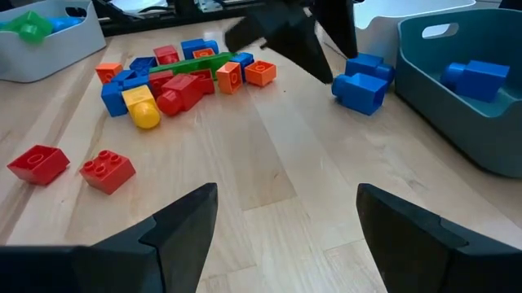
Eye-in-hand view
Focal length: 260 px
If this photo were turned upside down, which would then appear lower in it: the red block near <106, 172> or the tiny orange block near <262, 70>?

the tiny orange block

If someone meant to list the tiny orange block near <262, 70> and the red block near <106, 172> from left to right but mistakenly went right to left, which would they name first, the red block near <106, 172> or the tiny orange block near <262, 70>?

the tiny orange block

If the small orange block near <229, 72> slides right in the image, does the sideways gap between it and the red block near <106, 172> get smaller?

no

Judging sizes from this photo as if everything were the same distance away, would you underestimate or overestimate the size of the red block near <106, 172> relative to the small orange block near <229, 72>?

overestimate

